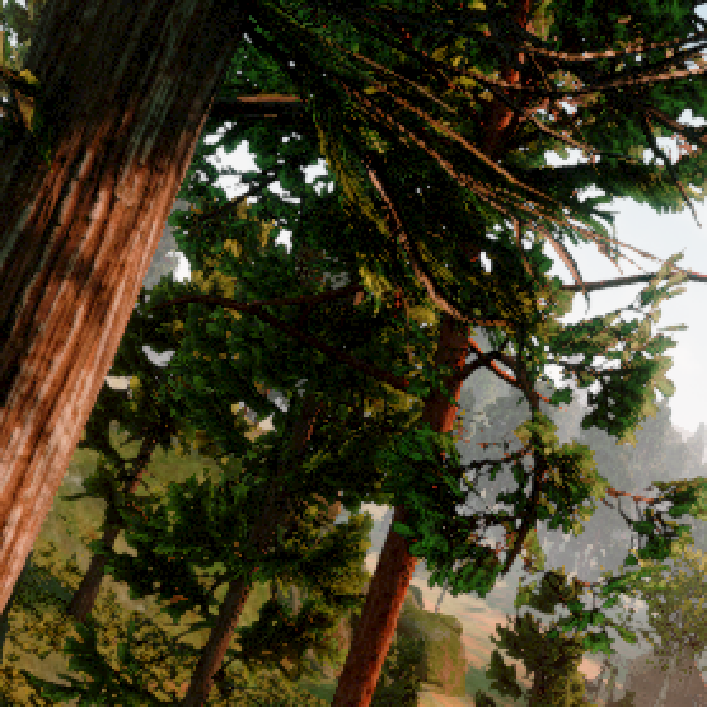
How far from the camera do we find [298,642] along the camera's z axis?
19.9 m

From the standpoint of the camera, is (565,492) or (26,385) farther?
(565,492)

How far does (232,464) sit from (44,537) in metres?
12.8

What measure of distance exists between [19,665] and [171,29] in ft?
76.8

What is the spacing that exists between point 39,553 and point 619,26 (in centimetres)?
3249

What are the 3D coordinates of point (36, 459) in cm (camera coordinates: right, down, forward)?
(-202, 70, 526)

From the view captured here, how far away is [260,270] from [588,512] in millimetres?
12302

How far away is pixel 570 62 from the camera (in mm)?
4906

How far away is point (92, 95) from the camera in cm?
533

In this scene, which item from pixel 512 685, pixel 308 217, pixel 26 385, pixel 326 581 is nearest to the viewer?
pixel 26 385

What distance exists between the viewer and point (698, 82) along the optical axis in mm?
10716

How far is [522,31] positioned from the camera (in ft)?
17.6

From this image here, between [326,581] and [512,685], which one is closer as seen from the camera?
[326,581]

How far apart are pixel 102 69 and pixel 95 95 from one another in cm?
18

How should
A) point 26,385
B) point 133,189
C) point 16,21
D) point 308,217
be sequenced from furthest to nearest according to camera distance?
point 16,21, point 308,217, point 133,189, point 26,385

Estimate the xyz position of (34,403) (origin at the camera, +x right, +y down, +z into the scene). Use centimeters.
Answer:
(-200, 33, 518)

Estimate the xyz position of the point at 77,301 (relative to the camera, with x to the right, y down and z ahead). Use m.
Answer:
(-1.76, -0.31, 5.30)

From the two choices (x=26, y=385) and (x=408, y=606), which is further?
(x=408, y=606)

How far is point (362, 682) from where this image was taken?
1234cm

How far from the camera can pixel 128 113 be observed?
5.46 meters

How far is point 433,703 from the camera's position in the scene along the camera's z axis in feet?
165

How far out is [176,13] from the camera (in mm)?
5530

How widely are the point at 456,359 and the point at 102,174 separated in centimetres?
817
